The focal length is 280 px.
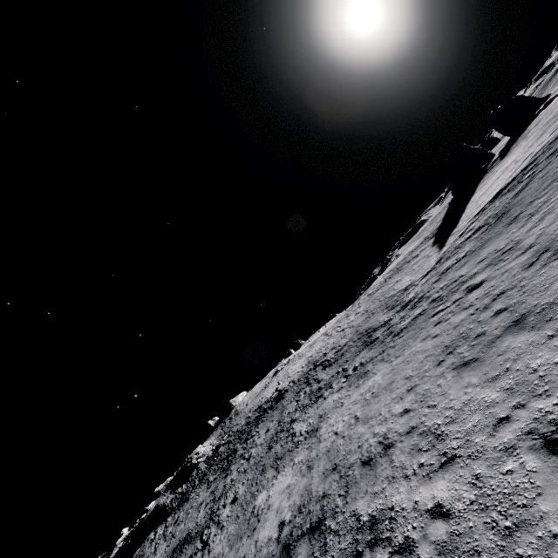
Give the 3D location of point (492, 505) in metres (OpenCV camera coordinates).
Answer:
(3.18, 3.37, 4.16)

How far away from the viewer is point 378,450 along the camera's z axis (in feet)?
27.9

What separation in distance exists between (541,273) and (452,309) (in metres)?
4.30

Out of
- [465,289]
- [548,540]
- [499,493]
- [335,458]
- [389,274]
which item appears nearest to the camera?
[548,540]

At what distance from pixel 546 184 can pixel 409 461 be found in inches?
536

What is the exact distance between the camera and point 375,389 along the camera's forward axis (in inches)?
506

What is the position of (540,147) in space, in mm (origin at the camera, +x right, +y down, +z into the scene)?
(17446, -8767, 18641)

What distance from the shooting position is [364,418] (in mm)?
11336

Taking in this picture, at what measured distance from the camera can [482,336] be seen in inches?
317

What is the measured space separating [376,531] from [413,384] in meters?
4.88

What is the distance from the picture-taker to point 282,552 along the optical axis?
30.1ft

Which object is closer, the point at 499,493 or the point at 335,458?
the point at 499,493

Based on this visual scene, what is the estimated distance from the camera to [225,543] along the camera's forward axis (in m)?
16.4

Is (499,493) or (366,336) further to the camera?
(366,336)

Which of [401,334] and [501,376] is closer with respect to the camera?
[501,376]

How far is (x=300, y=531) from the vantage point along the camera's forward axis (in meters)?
9.14

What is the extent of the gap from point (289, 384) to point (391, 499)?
33.1 metres

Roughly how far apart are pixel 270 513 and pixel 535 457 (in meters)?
13.3

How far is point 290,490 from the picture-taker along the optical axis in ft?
43.5

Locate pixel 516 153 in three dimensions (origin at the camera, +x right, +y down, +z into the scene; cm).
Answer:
(2149, -1132, 2523)

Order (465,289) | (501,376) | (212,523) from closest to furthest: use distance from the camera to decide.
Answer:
(501,376) < (465,289) < (212,523)

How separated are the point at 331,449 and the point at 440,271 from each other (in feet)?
43.4

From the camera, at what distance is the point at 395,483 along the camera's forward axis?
664 centimetres
